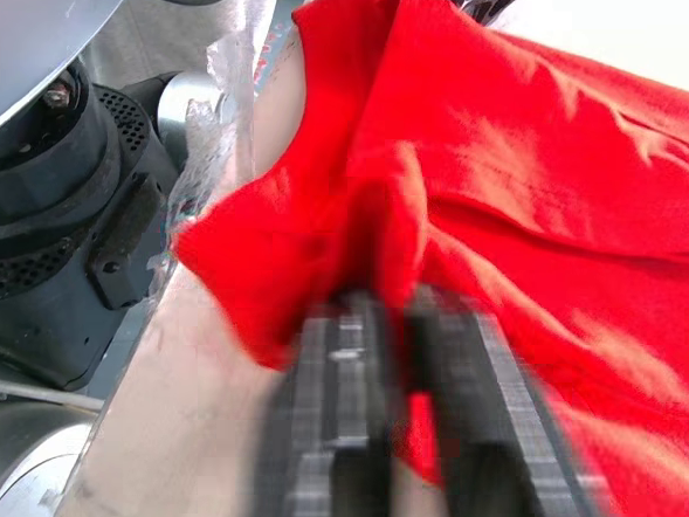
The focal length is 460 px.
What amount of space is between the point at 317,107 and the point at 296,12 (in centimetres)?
4.2

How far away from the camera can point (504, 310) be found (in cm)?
10.8

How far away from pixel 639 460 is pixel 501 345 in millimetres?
58

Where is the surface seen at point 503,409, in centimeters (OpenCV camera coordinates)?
(2.1, 2.0, 6.1)

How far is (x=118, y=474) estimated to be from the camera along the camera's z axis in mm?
113

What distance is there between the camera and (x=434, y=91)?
0.14 m

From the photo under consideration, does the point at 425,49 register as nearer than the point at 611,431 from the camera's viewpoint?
No

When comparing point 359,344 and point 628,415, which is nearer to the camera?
point 359,344

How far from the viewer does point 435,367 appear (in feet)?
0.22

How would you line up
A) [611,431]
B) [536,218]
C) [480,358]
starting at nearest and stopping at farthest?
1. [480,358]
2. [611,431]
3. [536,218]

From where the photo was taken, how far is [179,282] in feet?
0.40

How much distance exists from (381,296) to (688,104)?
0.17 m

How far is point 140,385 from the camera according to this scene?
0.399 feet

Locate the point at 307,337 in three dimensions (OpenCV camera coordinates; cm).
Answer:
(-0.6, 1.2, 7.2)

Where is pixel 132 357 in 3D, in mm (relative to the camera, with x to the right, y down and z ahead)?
(-58, 27, 126)

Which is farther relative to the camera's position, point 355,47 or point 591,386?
point 355,47

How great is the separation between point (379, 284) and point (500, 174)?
6.4cm

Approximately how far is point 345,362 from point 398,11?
119mm

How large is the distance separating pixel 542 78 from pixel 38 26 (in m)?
0.17

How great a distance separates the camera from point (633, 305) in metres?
0.13

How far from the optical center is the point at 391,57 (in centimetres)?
14.1

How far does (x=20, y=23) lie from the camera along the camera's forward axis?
14.8 cm

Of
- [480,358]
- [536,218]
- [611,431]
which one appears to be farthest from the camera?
[536,218]
